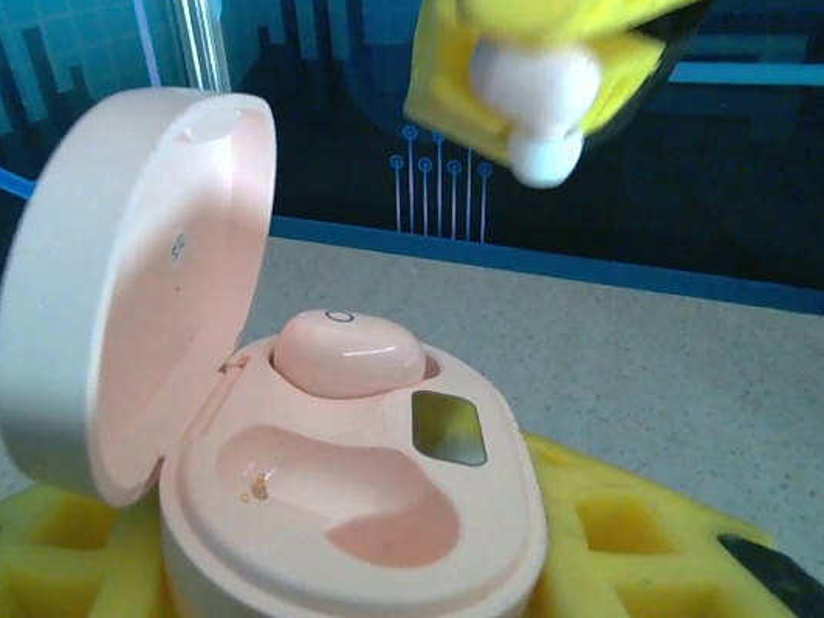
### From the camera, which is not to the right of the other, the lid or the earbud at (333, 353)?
The lid.

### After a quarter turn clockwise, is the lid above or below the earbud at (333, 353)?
Above.

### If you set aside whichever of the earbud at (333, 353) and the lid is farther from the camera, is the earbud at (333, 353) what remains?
No.

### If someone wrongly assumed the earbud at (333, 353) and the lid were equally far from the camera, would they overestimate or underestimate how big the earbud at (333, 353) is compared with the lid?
Underestimate.

